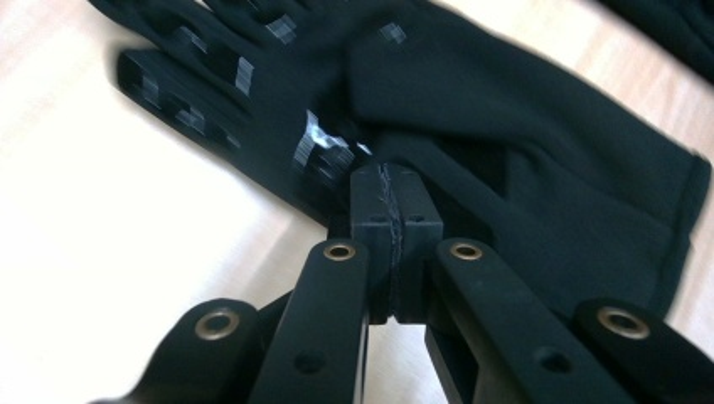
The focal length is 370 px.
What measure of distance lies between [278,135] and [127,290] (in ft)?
0.218

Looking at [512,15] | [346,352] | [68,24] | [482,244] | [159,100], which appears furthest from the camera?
[512,15]

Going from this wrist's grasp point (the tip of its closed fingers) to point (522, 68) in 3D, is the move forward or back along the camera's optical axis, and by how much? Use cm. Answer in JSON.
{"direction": "forward", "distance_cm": 2.6}

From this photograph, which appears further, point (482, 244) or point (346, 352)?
point (482, 244)

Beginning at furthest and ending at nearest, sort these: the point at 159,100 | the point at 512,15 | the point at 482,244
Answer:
the point at 512,15 → the point at 159,100 → the point at 482,244

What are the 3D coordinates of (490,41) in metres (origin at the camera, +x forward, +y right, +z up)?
(0.140, 0.051, 0.062)

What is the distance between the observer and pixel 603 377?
4.6 centimetres

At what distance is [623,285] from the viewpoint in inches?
4.57

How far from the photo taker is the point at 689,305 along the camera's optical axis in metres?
0.117

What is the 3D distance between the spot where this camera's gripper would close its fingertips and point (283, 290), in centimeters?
4.2

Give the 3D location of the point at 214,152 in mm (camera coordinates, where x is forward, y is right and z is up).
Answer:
(117, -46, 16)

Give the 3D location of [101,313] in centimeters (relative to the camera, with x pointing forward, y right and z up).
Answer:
(10.9, -7.7, -3.4)

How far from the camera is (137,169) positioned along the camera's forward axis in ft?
0.401

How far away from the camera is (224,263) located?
0.116 metres

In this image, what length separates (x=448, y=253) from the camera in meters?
0.076

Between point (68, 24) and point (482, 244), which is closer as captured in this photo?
point (482, 244)

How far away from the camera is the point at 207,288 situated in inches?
4.48

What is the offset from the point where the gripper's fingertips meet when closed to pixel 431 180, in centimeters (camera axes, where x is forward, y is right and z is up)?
(1.0, 1.5, 0.9)

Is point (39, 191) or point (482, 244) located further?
point (39, 191)

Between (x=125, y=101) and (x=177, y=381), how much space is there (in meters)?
0.114

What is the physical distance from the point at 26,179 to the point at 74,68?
4.3cm

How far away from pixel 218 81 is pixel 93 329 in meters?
0.084

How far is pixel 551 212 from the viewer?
12.3 centimetres

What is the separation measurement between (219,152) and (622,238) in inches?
5.32

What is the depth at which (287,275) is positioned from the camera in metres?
0.117

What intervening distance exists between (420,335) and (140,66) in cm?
12.1

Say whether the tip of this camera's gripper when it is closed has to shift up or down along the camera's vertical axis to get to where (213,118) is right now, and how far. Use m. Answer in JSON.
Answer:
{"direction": "up", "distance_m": 0.027}
